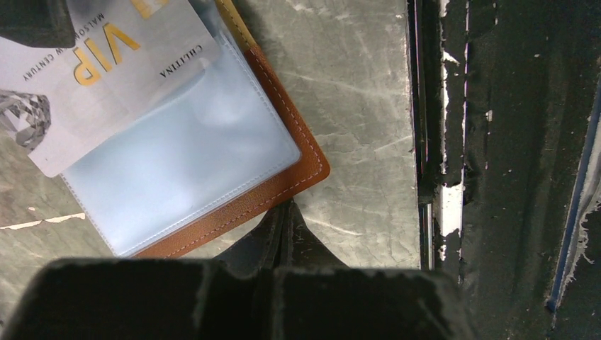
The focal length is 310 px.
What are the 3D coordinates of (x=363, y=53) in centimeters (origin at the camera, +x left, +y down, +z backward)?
(-2.5, -4.7, -12.0)

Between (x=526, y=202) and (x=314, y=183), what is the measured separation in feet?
0.35

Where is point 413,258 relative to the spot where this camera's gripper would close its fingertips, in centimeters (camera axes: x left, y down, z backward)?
(-6.8, 2.9, -1.6)

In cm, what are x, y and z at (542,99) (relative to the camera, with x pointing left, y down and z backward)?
(-10.0, -3.0, -12.4)

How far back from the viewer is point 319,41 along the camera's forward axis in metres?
0.12

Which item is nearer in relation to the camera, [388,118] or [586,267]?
[388,118]

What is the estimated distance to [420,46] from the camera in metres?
0.12

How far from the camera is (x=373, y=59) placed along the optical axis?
0.12 m

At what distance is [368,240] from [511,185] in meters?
0.07

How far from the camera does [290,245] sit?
0.295 ft

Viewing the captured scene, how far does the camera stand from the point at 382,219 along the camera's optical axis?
0.15 meters

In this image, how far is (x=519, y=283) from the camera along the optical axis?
0.557 ft

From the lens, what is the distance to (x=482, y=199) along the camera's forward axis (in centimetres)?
14.7

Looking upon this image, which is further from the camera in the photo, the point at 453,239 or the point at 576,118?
the point at 453,239

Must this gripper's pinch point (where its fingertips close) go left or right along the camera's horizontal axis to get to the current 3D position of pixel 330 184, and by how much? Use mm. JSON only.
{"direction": "right", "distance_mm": 21}

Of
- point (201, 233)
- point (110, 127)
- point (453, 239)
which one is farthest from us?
point (453, 239)

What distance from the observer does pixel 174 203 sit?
0.12 meters

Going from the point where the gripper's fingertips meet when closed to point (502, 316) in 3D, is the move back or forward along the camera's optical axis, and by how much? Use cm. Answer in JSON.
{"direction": "forward", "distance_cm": 3.2}

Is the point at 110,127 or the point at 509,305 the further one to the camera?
the point at 509,305

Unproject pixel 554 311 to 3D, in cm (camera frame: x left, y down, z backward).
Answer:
(-14.7, 8.1, -17.5)

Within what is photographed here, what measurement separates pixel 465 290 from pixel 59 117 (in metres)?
0.21

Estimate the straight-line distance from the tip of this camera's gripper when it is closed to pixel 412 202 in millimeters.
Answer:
61

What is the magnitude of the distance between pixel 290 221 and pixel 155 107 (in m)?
0.07

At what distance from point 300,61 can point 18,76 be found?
0.334ft

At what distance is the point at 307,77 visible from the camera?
0.12 m

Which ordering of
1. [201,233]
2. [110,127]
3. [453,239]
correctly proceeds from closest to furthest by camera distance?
[110,127], [201,233], [453,239]
